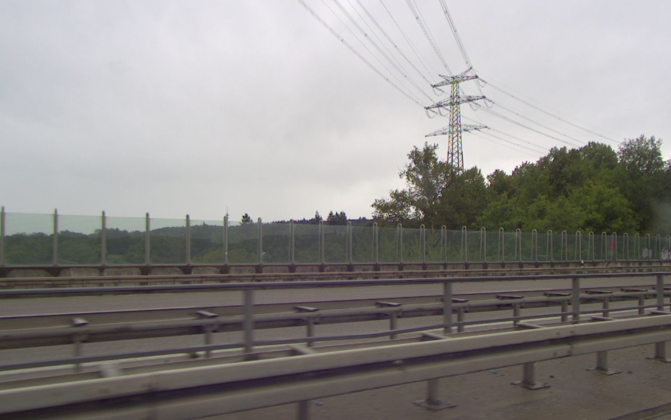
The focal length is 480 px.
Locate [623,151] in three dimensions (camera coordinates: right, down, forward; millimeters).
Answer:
(32324, -6237, 55942)

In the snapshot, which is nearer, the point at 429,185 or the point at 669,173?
the point at 669,173

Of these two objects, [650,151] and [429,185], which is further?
[429,185]

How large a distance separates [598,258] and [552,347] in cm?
4527

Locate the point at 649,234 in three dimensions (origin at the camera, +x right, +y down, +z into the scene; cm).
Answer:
(3153, 240, 4960)

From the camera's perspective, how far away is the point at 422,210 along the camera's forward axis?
64.0 meters

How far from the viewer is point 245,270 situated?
24.6 meters

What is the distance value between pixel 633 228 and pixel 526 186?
43.8 ft

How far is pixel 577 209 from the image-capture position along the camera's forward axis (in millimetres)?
48428

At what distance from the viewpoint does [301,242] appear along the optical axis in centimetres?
2805

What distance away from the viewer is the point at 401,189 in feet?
226

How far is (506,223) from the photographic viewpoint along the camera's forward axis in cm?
4951

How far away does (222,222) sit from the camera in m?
25.6

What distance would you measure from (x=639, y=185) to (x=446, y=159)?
22.8m

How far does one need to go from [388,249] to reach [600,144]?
55786mm

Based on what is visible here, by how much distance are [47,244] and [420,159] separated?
4877cm

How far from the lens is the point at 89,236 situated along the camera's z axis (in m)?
22.1

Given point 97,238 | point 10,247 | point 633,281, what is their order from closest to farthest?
point 633,281, point 10,247, point 97,238

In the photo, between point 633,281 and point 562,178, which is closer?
point 633,281

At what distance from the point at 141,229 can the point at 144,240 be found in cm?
51

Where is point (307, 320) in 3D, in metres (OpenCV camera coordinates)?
(-0.36, 1.35, 6.06)

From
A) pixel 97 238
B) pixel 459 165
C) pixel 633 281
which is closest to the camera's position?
pixel 633 281

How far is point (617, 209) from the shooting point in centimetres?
5285
